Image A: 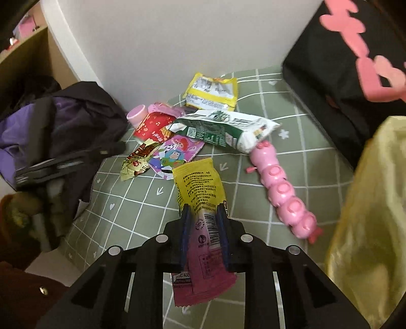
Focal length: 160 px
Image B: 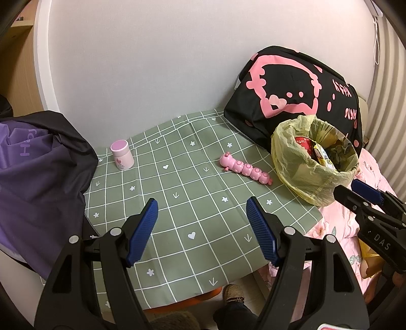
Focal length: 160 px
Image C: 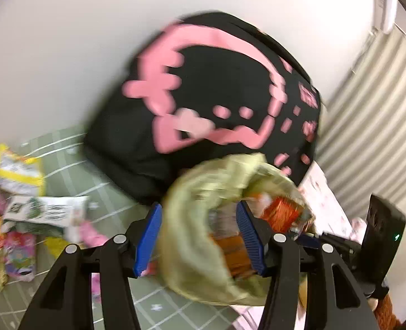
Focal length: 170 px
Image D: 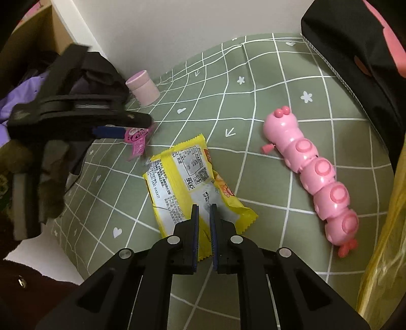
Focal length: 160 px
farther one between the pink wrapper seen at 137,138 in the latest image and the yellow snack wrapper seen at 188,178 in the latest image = pink wrapper
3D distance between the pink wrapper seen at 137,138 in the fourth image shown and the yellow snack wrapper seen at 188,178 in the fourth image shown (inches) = 4.4
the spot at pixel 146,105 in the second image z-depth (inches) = 16.1
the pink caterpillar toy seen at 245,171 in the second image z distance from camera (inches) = 14.9
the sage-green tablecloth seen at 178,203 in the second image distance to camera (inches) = 12.6
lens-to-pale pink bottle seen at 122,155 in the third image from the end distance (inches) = 14.1
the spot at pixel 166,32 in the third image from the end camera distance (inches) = 11.3
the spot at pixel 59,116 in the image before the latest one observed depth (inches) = 8.0
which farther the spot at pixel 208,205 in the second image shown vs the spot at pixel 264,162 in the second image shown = spot at pixel 264,162 in the second image shown
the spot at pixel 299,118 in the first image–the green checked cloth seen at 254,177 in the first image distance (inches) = 4.1
